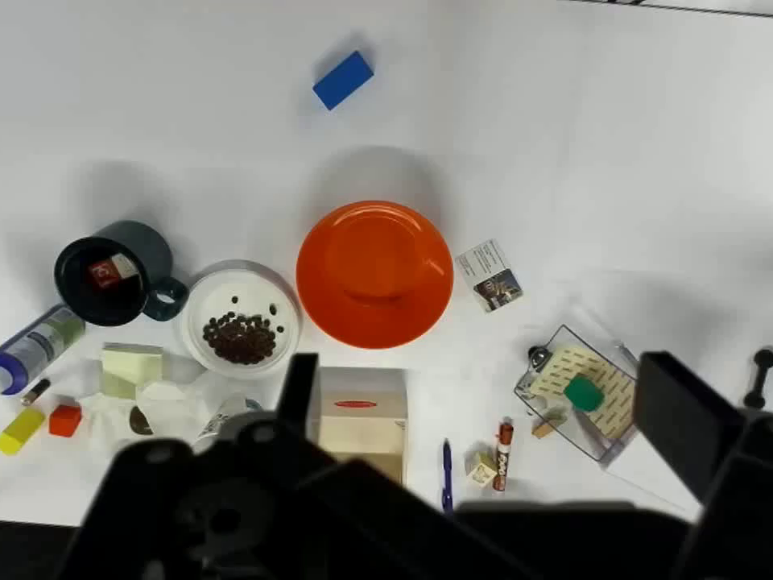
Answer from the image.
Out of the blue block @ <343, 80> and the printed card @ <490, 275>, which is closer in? blue block
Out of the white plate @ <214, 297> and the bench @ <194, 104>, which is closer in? bench
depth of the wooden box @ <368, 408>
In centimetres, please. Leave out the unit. 73.5
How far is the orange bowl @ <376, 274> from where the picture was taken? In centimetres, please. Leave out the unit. 70.1
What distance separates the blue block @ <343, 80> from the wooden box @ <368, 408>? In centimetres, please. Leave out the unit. 38.6
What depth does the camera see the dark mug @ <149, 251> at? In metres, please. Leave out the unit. 0.656
